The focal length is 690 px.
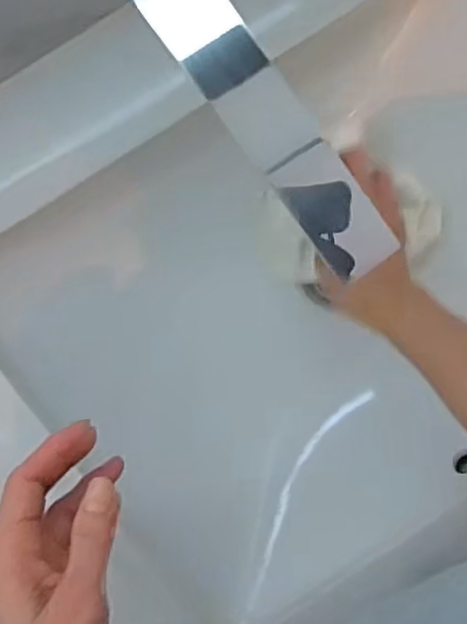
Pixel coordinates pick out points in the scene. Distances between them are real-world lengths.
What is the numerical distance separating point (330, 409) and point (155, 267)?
0.622ft

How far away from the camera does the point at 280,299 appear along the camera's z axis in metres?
0.585

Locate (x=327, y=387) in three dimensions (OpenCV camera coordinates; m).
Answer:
(0.083, 0.064, 0.591)

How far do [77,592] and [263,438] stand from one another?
0.828ft

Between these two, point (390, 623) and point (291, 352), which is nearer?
point (390, 623)

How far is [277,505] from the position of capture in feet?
1.895

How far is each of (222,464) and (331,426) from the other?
9.7 centimetres

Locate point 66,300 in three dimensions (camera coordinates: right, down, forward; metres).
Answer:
(-0.118, -0.010, 0.527)

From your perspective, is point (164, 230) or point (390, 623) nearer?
point (390, 623)

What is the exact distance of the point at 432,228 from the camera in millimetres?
589

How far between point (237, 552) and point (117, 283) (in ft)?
0.761

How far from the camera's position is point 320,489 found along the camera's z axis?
583mm

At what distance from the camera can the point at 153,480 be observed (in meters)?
0.551

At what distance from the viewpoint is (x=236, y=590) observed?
1.829 ft

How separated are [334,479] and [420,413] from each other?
0.302 ft

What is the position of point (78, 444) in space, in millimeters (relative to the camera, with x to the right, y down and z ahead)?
(-84, 73, 412)

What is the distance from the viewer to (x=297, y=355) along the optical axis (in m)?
0.589

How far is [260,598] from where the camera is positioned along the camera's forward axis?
561 mm

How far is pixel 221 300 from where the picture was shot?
0.571 m

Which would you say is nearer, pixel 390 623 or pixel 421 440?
pixel 390 623
